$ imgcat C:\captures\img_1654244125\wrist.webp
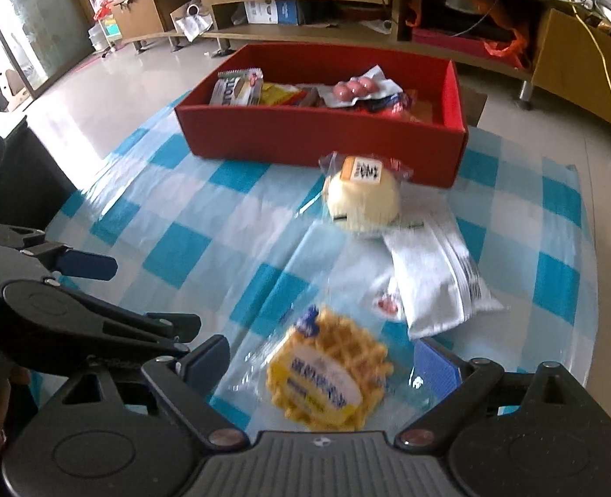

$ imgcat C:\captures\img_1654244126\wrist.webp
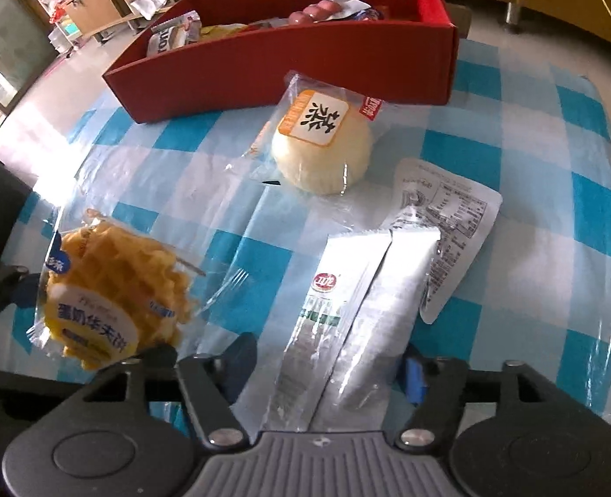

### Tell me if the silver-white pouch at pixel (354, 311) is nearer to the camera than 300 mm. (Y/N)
Y

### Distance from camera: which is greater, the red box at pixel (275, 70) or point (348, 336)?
The red box at pixel (275, 70)

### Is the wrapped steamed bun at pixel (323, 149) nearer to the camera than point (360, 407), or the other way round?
Point (360, 407)

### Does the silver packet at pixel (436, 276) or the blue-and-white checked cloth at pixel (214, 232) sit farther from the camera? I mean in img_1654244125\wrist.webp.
The blue-and-white checked cloth

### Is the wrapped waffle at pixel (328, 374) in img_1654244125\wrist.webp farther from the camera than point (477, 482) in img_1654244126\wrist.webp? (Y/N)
Y

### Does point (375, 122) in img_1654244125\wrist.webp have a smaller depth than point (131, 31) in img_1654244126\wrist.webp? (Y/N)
Y

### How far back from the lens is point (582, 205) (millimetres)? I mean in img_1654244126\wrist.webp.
153 mm

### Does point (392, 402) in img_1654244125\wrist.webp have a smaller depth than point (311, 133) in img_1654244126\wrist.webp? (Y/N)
N

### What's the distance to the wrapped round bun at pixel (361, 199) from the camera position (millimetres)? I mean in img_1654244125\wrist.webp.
230 mm

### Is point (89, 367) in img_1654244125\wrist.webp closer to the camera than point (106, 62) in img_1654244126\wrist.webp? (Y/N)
Y

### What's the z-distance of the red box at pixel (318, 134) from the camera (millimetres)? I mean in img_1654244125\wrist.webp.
276 mm

